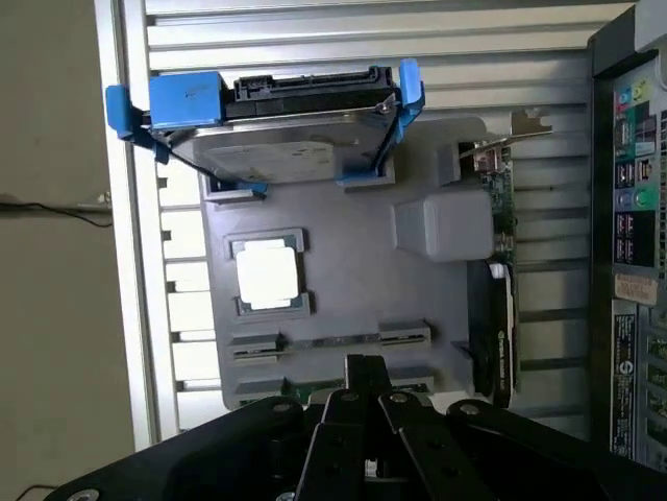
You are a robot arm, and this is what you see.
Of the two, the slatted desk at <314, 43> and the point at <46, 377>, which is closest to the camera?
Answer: The slatted desk at <314, 43>
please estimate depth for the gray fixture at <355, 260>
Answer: 31.1 centimetres
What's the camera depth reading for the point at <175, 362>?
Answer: 32.3 centimetres
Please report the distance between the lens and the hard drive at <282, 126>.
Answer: 16.2 centimetres
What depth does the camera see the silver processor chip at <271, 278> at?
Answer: 29.7 centimetres
